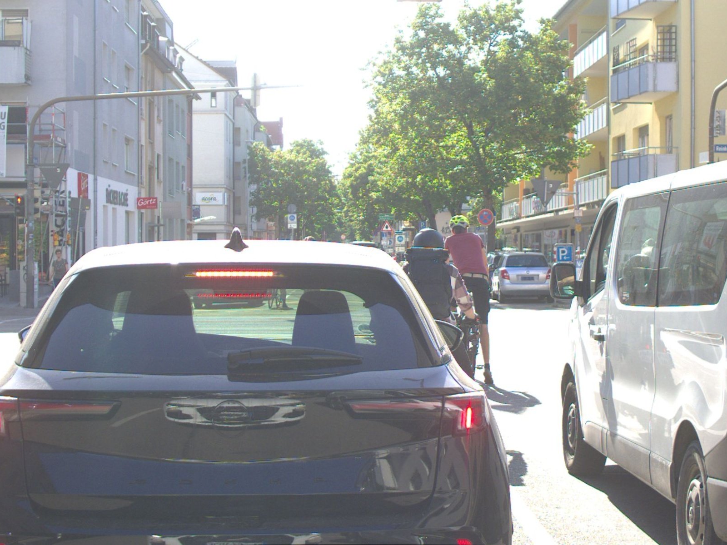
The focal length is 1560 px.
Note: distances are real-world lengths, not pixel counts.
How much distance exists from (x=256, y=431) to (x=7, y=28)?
44374 mm

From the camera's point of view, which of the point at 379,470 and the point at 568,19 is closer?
the point at 379,470

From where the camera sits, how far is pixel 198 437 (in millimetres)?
4461

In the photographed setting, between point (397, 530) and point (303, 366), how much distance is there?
559mm

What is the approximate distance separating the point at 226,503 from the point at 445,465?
65 centimetres

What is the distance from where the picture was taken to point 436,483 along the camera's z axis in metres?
4.71

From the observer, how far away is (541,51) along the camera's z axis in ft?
173

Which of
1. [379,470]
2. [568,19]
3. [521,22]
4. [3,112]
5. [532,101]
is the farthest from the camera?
[568,19]

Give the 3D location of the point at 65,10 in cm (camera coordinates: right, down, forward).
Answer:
(-896, -783, 4671)

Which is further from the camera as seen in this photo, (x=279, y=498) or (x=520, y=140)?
(x=520, y=140)

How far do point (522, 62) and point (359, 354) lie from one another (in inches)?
1950

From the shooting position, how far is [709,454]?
698cm

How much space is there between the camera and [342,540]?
4.32 m

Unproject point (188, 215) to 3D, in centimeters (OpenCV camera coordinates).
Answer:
(-868, -278, 7699)

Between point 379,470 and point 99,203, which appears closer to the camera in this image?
point 379,470

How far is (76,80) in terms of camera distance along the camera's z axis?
1840 inches

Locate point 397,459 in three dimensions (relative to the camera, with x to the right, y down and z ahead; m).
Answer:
(0.10, 0.55, 4.63)

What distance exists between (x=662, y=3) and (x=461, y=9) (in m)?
10.7

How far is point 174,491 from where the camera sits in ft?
14.7

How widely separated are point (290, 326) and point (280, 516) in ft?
1.88

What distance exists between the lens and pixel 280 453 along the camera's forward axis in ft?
14.8

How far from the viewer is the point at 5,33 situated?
154 ft

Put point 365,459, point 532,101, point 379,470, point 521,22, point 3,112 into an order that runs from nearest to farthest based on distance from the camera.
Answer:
point 365,459
point 379,470
point 3,112
point 532,101
point 521,22
